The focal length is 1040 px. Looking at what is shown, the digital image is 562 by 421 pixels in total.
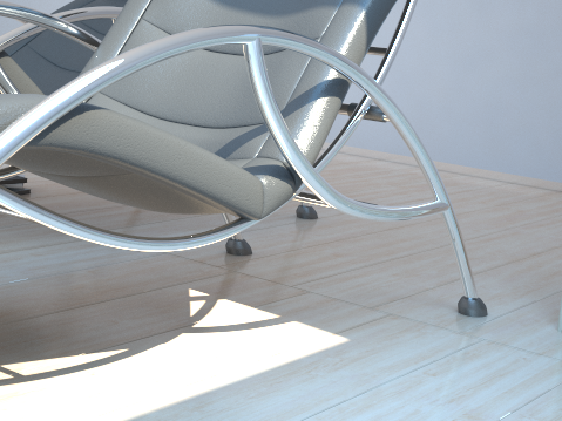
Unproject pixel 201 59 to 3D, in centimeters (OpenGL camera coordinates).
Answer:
(-17, 33, -228)

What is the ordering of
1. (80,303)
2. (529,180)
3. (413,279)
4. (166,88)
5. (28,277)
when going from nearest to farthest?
(166,88) → (80,303) → (28,277) → (413,279) → (529,180)

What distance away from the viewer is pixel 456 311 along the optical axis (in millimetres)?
2576

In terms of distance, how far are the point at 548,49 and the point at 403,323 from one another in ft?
8.35

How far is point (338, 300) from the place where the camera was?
8.53 ft

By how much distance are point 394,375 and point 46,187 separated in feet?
6.82

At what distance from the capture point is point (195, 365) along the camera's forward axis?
6.81 feet

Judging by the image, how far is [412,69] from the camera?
199 inches

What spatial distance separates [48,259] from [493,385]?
1.28 m

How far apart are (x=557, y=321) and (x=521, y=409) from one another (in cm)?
65

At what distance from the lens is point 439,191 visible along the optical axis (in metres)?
2.31

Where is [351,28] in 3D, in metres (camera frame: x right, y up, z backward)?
(0.14, 0.36, -2.05)

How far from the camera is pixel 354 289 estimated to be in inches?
107

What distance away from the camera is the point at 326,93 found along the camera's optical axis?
2.00 meters

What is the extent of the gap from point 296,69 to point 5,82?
65 cm

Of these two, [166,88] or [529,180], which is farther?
[529,180]

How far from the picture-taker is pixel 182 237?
5.84ft

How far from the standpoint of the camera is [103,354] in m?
2.11

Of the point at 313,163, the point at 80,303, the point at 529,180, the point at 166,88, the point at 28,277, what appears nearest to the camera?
the point at 313,163

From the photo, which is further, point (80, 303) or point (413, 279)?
point (413, 279)

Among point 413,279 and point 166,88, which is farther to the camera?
point 413,279

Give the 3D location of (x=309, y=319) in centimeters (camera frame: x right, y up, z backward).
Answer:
(7, -25, -243)

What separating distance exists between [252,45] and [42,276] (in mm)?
1147
